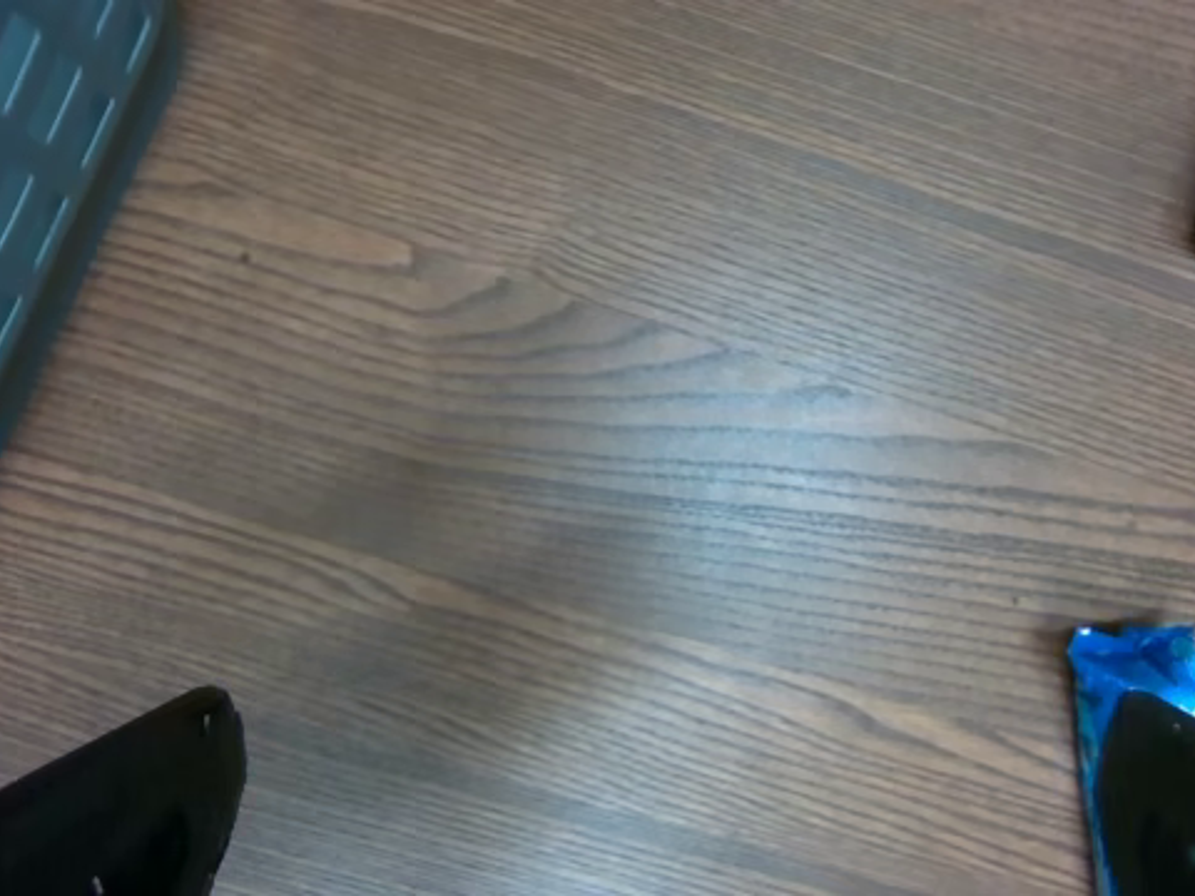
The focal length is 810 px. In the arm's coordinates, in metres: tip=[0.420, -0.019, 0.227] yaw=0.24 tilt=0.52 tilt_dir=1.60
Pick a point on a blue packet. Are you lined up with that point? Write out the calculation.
Blue packet: pixel (1143, 658)
Spot straight below the gripper: (585, 564)
Error right in the image ≈ 0.233 m
Error up in the image ≈ -0.038 m
Image right, in the arm's axes = (cos(yaw), sin(yaw)) = (cos(0.24), sin(0.24)) = (0.971, 0.238)
Image up, in the arm's axes = (-sin(yaw), cos(yaw)) = (-0.238, 0.971)
Move = error right × image right + error up × image up = 0.233 × (0.971, 0.238) + (-0.038) × (-0.238, 0.971) = (0.235, 0.019) m
Target = tip + move = (0.420, -0.019) + (0.235, 0.019) = (0.655, 0.000) m
Distance to move = √(0.235² + 0.019²) = 0.236 m
Lined up (within 0.02 m)? 0.236 ≥ 0.02, so no
